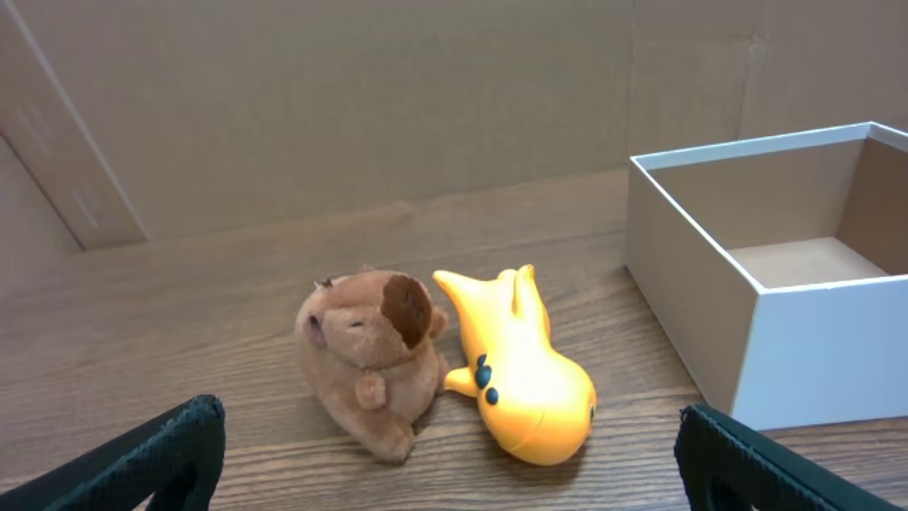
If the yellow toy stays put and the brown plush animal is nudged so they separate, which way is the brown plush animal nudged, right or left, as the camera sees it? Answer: left
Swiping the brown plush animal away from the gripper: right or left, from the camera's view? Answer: left
